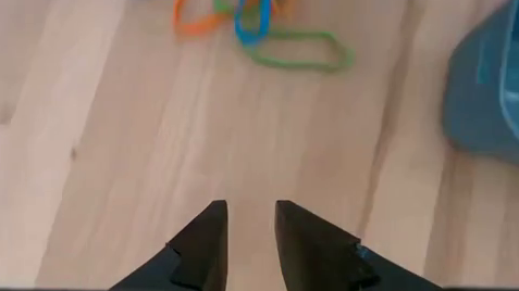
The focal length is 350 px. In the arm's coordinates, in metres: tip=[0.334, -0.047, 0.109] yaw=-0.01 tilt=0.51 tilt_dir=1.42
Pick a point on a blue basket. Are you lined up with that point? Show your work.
Blue basket: at (495, 118)
Where the gripper would land: (221, 220)
Error right in the picture ≈ 0.139 m
Error up in the picture ≈ 0.051 m
Picture right, in the arm's axes = (cos(yaw), sin(yaw)) = (cos(-0.01), sin(-0.01)) = (1.000, -0.010)
Picture up, in the arm's axes = (-sin(yaw), cos(yaw)) = (0.010, 1.000)
Move = error right × picture right + error up × picture up = 0.139 × (1.000, -0.010) + 0.051 × (0.010, 1.000) = (0.140, 0.050) m
Goal = tip + move = (0.334, -0.047) + (0.140, 0.050) = (0.474, 0.003) m
Length of the move = √(0.140² + 0.050²) = 0.149 m
Lined up (within 0.02 m)? 0.149 ≥ 0.02, so no
